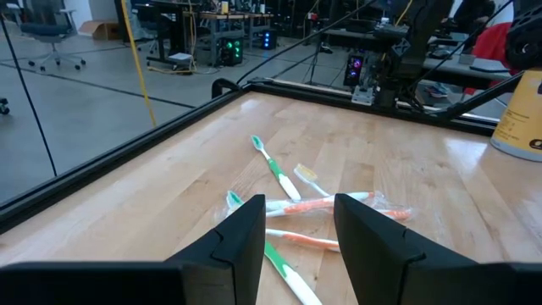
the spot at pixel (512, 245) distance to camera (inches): 12.6
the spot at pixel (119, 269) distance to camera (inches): 1.4
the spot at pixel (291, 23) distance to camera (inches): 218.2
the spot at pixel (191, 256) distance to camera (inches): 2.4
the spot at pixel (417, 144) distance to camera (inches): 21.9
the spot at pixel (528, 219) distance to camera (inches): 14.5
